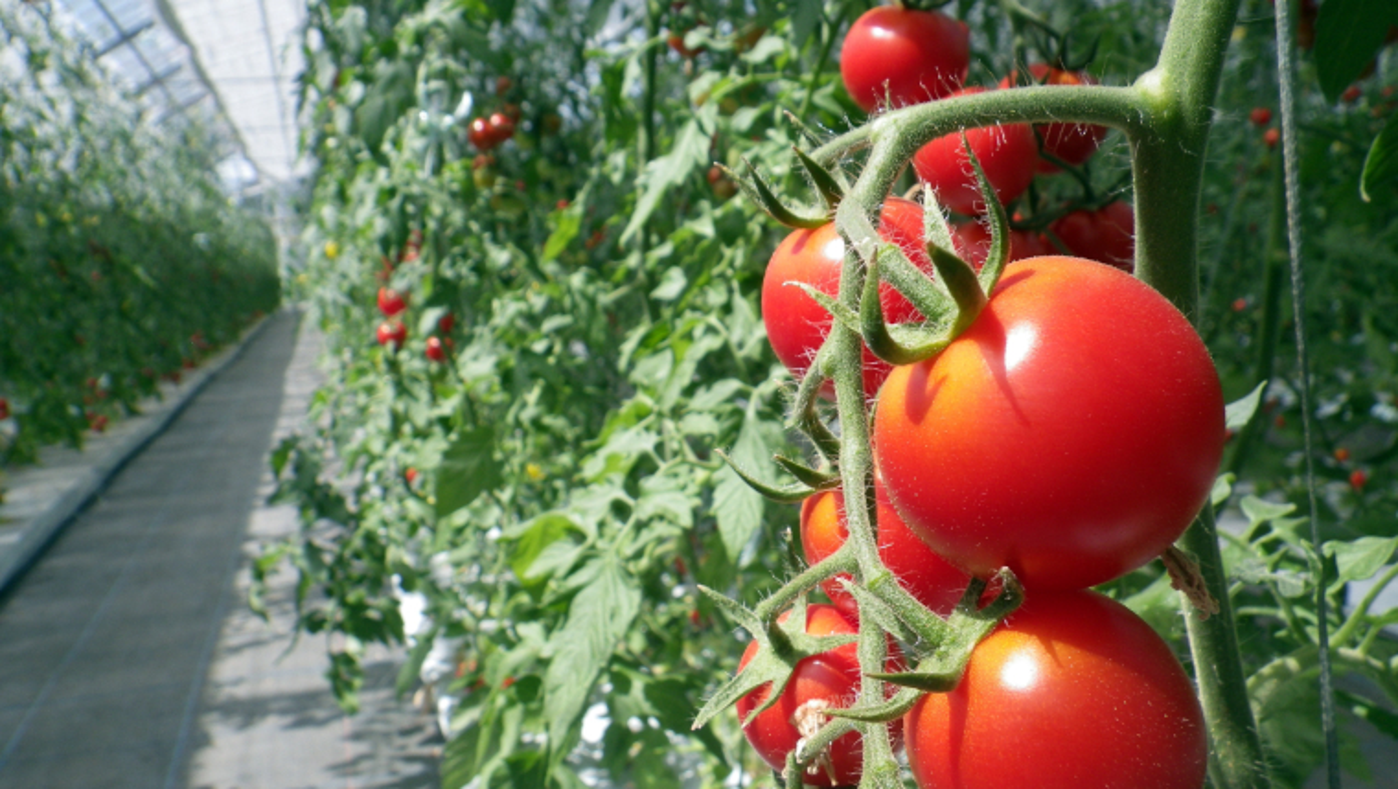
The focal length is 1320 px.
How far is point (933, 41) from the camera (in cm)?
42.9
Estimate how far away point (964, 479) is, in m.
0.223
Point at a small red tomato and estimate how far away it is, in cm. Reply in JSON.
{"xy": [825, 276], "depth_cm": 27.0}
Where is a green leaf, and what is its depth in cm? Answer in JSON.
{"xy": [585, 650], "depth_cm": 53.8}
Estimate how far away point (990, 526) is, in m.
0.223
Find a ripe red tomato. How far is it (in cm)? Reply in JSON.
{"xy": [1054, 427], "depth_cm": 22.1}
